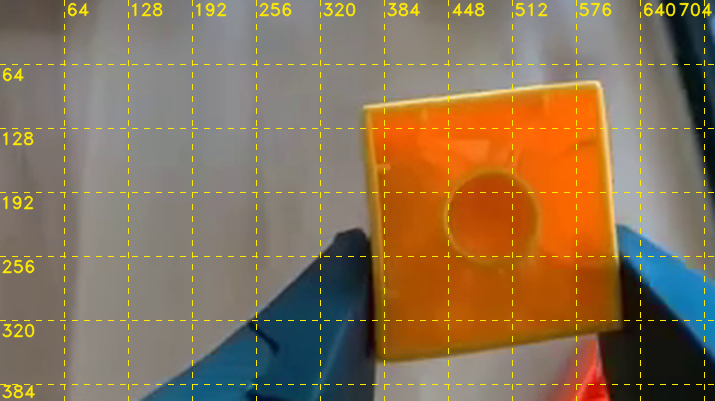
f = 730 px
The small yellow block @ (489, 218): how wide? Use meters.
0.030 m
